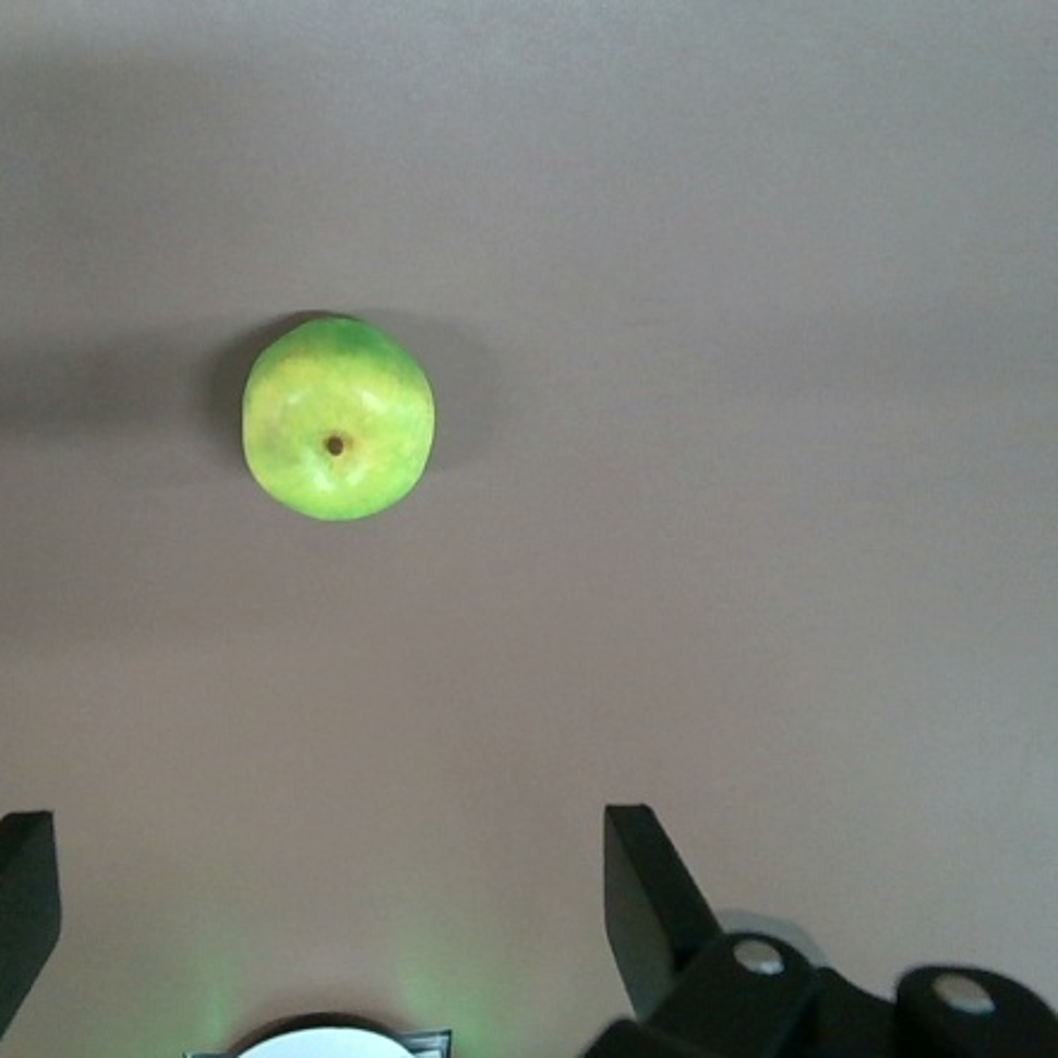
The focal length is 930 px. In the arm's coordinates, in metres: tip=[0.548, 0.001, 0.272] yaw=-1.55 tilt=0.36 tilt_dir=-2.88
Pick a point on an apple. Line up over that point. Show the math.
Apple: pixel (334, 399)
Spot straight below the gripper: (305, 393)
Offset right in the picture: about 0.011 m
Offset up in the picture: about -0.002 m
Picture right, in the arm's axes = (cos(yaw), sin(yaw)) = (cos(-1.55), sin(-1.55)) = (0.021, -1.000)
Picture up, in the arm's axes = (-sin(yaw), cos(yaw)) = (1.000, 0.021)
Move = offset right * picture right + offset up * picture up = 0.011 * (0.021, -1.000) + (-0.002) * (1.000, 0.021) = (-0.002, -0.011) m
New position = tip + move = (0.548, 0.001) + (-0.002, -0.011) = (0.546, -0.010) m
Length of the move = sqrt((-0.002)^2 + (-0.011)^2) = 0.011 m
Lined up before the move (within 0.02 m)? 0.011 < 0.02, so yes
